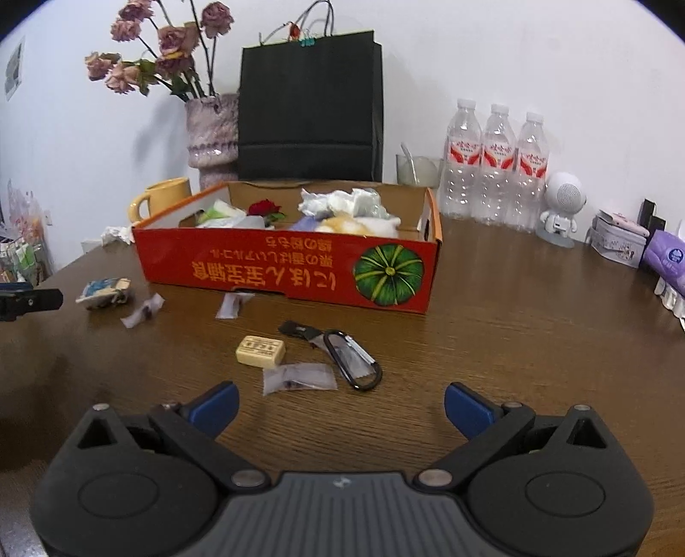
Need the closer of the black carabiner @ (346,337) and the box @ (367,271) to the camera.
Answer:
black carabiner
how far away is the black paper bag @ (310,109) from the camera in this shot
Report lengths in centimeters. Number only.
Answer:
45.1
